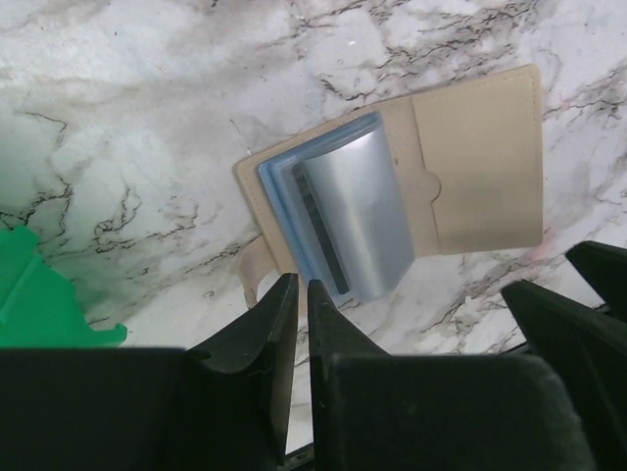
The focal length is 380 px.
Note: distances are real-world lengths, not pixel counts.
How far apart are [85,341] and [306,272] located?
115 mm

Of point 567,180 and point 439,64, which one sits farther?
point 567,180

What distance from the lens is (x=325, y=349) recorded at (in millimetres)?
79

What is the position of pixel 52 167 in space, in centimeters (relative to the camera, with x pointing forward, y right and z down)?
(16.4, -11.4, -3.2)

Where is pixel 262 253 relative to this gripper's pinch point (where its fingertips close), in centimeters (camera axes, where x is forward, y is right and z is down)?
(6.6, -2.4, -1.1)

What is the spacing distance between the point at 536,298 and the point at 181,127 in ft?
0.56

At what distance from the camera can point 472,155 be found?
0.692ft

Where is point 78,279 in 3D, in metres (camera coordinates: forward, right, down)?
(0.185, -0.115, 0.019)

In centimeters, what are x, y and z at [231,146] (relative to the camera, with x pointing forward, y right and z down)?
(18.9, -4.2, -4.6)

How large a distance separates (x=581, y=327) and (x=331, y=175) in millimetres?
123

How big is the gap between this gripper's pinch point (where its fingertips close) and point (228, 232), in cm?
7.2

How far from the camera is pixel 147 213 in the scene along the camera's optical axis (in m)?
0.18

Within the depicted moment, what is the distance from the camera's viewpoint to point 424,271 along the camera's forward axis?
265 mm

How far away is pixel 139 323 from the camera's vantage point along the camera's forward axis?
20.4 cm

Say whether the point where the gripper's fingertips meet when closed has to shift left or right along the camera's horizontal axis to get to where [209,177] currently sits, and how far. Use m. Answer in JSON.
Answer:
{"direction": "left", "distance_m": 0.047}

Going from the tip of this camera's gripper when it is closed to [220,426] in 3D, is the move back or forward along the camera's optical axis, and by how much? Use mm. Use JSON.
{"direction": "back", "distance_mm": 96}

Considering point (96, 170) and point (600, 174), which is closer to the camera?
point (96, 170)

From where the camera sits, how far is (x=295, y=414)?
0.27 metres

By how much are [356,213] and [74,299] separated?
5.51 inches

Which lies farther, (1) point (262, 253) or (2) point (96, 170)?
(1) point (262, 253)

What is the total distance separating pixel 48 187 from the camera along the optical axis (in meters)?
0.17

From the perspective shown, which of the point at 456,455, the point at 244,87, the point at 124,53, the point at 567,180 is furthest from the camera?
the point at 567,180

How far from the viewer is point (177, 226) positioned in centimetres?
19.3

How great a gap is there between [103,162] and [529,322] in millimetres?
199

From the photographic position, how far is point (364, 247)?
211mm

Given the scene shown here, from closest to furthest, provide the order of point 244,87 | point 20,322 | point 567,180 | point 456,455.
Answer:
point 456,455, point 20,322, point 244,87, point 567,180

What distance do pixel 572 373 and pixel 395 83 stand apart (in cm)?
16.0
